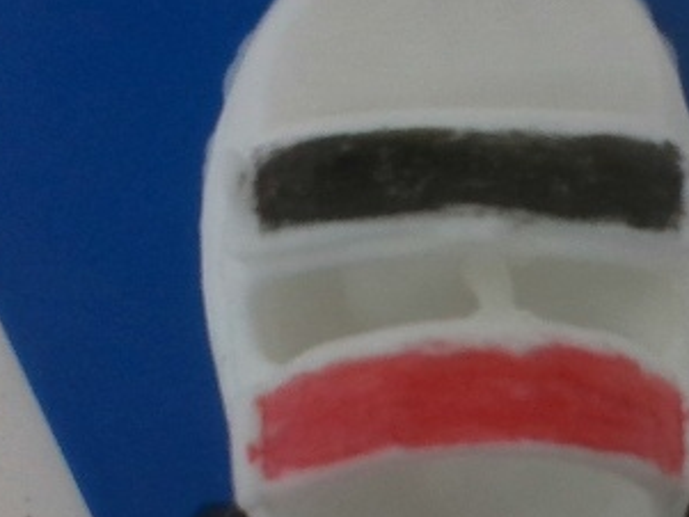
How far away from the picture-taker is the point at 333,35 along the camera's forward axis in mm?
110

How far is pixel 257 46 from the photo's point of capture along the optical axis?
0.11m

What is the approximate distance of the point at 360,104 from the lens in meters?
0.11

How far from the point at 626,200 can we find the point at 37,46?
0.221 ft

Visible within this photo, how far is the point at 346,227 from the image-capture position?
104 millimetres

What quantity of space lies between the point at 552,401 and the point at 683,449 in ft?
0.07

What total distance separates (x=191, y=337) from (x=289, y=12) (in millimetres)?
42

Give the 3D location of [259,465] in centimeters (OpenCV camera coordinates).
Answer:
(-0.8, 2.0, 10.2)

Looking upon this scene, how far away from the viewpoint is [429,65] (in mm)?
106

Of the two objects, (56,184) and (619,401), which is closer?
(619,401)

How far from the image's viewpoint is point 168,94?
125 mm

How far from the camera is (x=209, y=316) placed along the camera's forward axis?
4.93 inches

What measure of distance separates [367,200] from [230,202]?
15mm

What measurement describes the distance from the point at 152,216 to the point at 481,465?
5.4 cm

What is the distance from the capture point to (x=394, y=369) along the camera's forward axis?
98 millimetres

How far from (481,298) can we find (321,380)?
0.058ft

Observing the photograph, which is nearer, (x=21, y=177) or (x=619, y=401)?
(x=619, y=401)

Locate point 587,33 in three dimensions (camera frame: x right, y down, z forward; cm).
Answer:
(2.5, -2.4, 10.8)

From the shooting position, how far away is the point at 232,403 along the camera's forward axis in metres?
0.11

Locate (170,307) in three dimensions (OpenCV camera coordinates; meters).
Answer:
(-0.021, 0.006, 0.130)
